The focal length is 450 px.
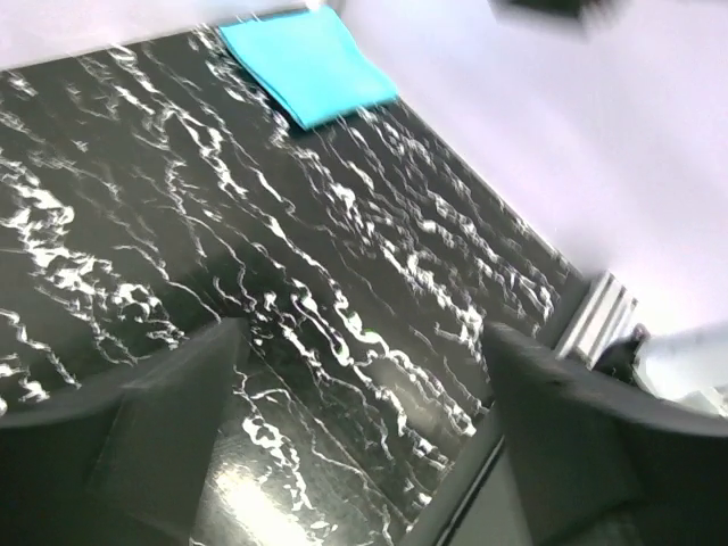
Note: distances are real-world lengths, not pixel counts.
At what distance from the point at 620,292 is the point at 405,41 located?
1.973ft

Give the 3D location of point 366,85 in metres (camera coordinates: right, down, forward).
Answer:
(0.002, -0.324, 0.749)

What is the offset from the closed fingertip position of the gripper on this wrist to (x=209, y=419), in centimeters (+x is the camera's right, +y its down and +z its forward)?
(-4.3, 2.1, -2.3)

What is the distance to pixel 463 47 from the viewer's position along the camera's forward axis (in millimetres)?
743

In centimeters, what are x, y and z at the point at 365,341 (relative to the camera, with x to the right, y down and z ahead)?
(0.0, 7.9, 54.6)

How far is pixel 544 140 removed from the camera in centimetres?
74.1

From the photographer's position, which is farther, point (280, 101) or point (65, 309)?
point (280, 101)

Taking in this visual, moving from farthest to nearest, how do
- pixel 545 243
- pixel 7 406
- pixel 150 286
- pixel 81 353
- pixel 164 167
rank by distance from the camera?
pixel 545 243 → pixel 164 167 → pixel 150 286 → pixel 81 353 → pixel 7 406

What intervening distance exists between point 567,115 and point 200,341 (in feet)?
2.42

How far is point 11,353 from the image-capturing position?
39.5 cm

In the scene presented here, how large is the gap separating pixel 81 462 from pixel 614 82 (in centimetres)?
76.6

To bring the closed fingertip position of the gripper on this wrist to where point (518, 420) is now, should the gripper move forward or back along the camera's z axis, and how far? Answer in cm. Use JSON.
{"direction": "back", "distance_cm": 2.8}

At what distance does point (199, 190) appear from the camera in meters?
0.55

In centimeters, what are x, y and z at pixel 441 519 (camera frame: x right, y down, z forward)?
(8.4, 26.6, 48.3)

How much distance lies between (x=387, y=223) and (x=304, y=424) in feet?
1.02

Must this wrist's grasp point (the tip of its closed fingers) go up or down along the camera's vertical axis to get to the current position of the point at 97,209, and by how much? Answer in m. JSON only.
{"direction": "up", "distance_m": 0.094}

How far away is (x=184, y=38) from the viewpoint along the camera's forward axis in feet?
2.17

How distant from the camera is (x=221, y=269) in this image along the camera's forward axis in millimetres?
514

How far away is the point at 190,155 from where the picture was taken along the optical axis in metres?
0.57

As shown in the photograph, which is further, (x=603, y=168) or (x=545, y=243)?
(x=545, y=243)

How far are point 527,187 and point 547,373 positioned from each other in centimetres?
77.1

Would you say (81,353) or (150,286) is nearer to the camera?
(81,353)

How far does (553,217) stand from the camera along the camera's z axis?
809 millimetres

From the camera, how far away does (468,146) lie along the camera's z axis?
0.81 metres

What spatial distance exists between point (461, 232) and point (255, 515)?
487mm

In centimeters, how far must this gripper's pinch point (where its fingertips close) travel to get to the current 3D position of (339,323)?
39.6

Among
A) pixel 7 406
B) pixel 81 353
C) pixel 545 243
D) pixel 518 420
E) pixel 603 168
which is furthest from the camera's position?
pixel 545 243
